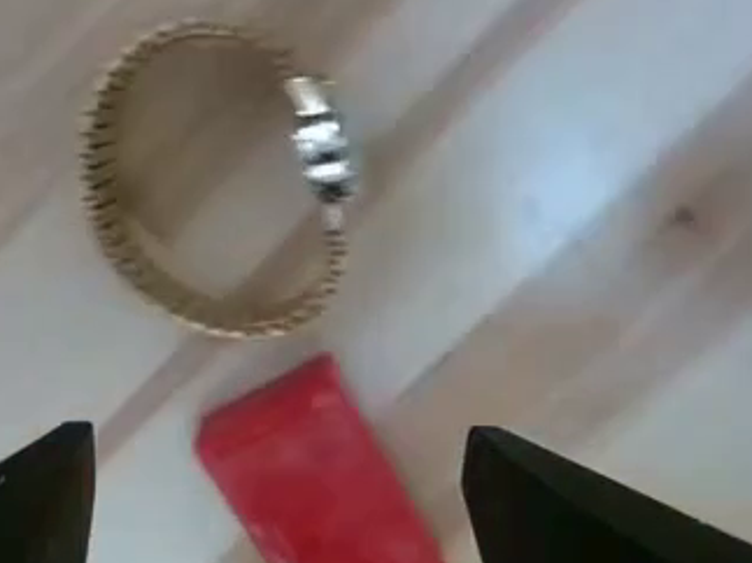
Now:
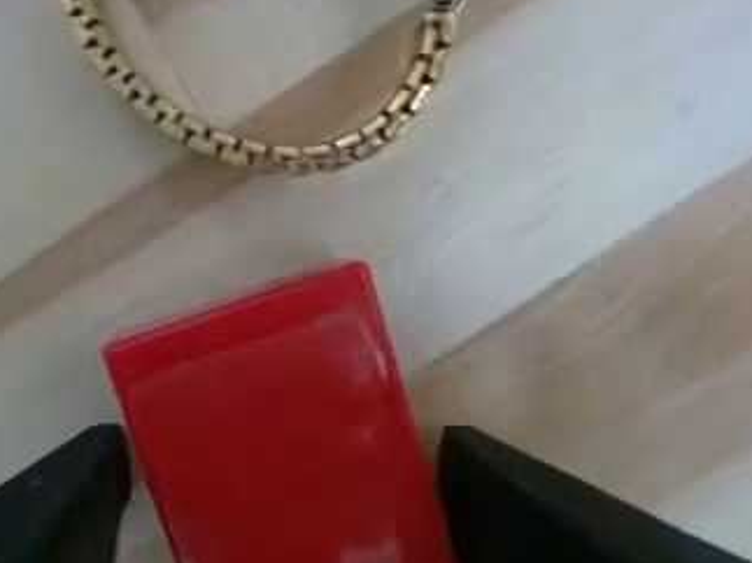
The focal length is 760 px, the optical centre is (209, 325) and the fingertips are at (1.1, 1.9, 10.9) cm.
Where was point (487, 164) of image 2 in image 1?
[401, 277]
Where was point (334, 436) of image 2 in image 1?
[335, 467]
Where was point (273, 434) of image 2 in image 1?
[294, 477]
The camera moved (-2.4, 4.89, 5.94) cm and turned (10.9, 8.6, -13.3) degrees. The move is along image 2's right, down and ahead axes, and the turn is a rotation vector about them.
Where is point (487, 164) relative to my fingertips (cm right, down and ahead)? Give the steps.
Same point in image 1: (401, 277)
Lens distortion: small
Without the rotation = (401, 277) rotated by (-10.9, -8.6, 13.3) degrees = (274, 452)
Disparity in y = 452 - 164 = 288 px
Pixels from centre = 452 - 325 = 127 px
Depth = (focal length × move down - pixels from centre × move ahead) / disparity = (760 × 4.89 - 127 × 5.94) / 288 = (3716.4 - 754.38) / 288 = 2962.02 / 288 = 10.3 cm
Right of the camera = (x - centre x) × depth / focal length = (487 - 209) × 10.3 / 760 = 3.8 cm
Down from the camera = (y - centre y) × depth / focal length = (164 - 325) × 10.3 / 760 = -2.2 cm
Offset = (right, down, depth) - fingertips = (3.8, -2.2, 10.3) - (1.1, 1.9, 10.9) = (2.7, -4.1, -0.6) cm
Between the fingers? no
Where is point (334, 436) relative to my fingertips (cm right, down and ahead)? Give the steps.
Same point in image 1: (335, 467)
Lens distortion: small
Without the rotation = (335, 467) rotated by (-10.9, -8.6, 13.3) degrees = (169, 634)
Disparity in y = 634 - 436 = 198 px
Pixels from centre = 634 - 325 = 309 px
Depth = (focal length × move down - pixels from centre × move ahead) / disparity = (760 × 4.89 - 309 × 5.94) / 198 = (3716.4 - 1835.46) / 198 = 1880.94 / 198 = 9.5 cm
Right of the camera = (x - centre x) × depth / focal length = (334 - 209) × 9.5 / 760 = 1.6 cm
Down from the camera = (y - centre y) × depth / focal length = (436 - 325) × 9.5 / 760 = 1.4 cm
Offset = (right, down, depth) - fingertips = (1.6, 1.4, 9.5) - (1.1, 1.9, 10.9) = (0.5, -0.5, -1.4) cm
Between the fingers? yes
